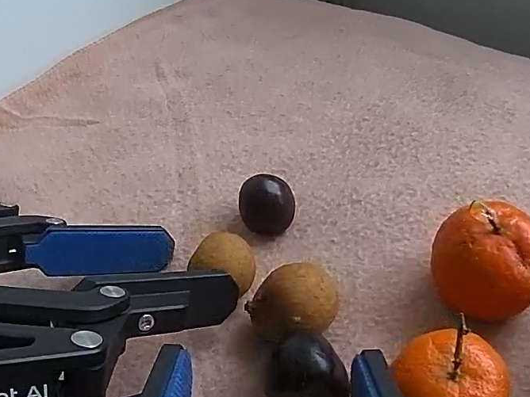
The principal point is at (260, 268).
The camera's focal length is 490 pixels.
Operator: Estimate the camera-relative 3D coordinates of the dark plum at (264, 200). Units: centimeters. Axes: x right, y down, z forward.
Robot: (-0.1, -1.5, 19.2)
